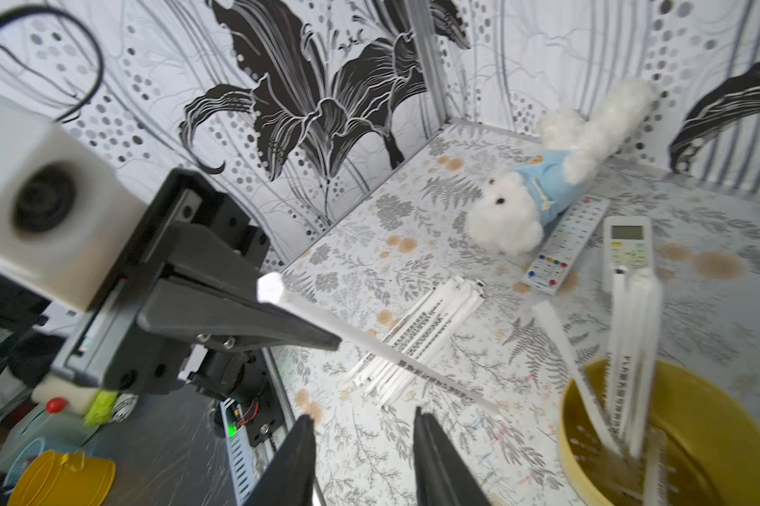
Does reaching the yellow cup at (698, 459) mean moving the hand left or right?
right
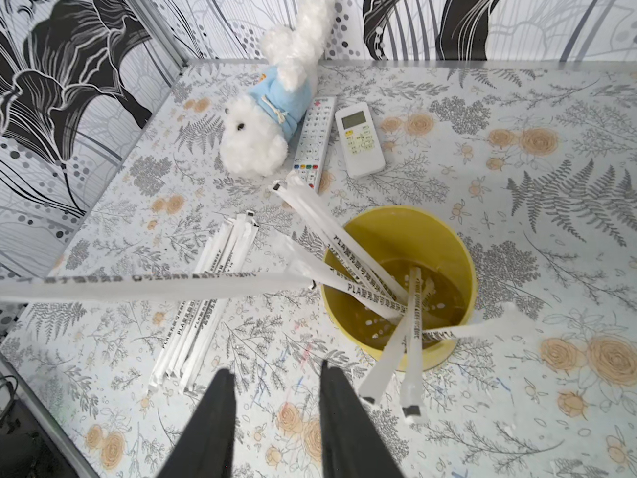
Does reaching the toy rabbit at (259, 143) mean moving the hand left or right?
left
